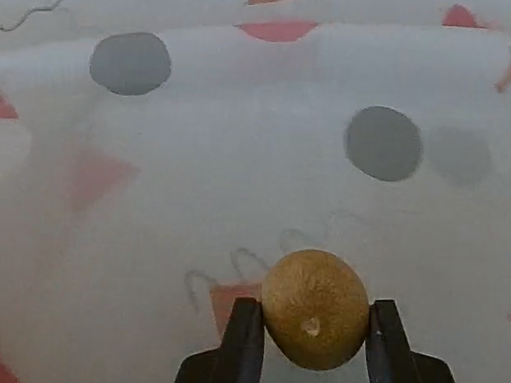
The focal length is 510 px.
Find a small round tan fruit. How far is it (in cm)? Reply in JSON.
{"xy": [313, 298], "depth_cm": 10.8}
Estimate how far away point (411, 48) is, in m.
0.19
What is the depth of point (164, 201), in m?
0.16
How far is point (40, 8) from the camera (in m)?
0.20
